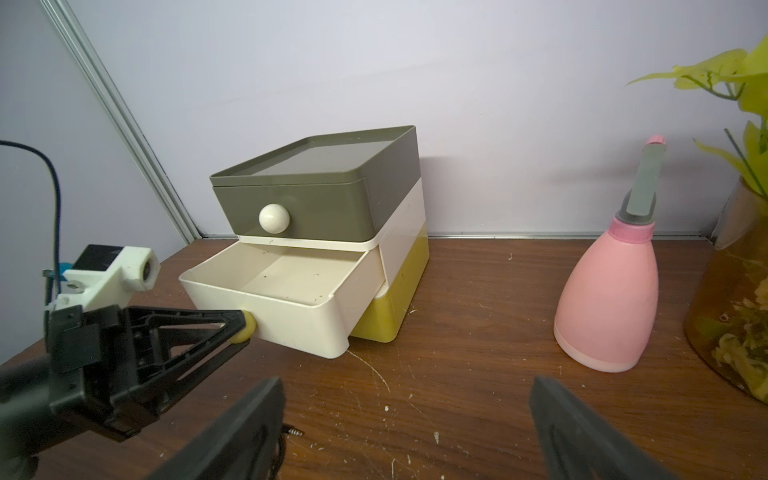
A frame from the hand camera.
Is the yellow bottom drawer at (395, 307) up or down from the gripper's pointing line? Down.
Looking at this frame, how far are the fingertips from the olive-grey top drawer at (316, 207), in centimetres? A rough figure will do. 21cm.
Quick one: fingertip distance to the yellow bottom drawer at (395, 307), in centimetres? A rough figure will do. 25cm.
